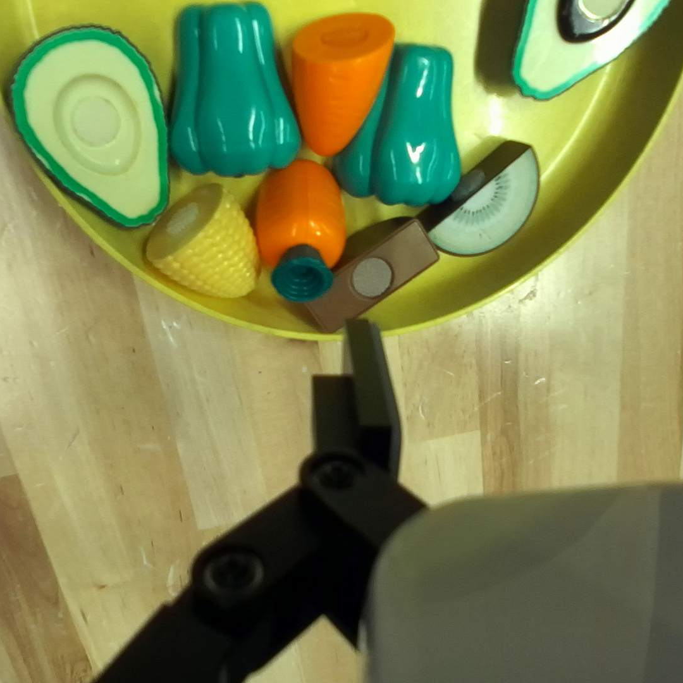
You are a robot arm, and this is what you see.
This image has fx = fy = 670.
Operator: If you crop this photo a little at a time from the top edge, which of the kiwi wedge or the green pepper at x=232, y=95 gets cut off first?
[A] the green pepper [B] the kiwi wedge
Robot: [A]
Operator: After a horizontal flip of the picture, would the knobbly corn sit further to the right or left than the kiwi wedge?
[A] right [B] left
Robot: [A]
Operator: If detections are sorted by top-left-origin y in ascending order, which comes first, the green pepper at x=232, y=95 or the kiwi wedge?
[A] the kiwi wedge [B] the green pepper
Robot: [B]
Operator: For a narrow frame that holds only half the photo, left or right, which half should go in so the part of the plate at x=570, y=166 is included?
[A] right [B] left
Robot: [A]
Operator: Were the kiwi wedge and the knobbly corn swapped, would the camera then see the kiwi wedge to the right or left of the knobbly corn?
[A] right [B] left
Robot: [B]
Operator: If a tool sweeps the green pepper at x=232, y=95 leftward in the camera image, does the green pepper at x=232, y=95 get closer to the carrot?
[A] no [B] yes
Robot: [A]
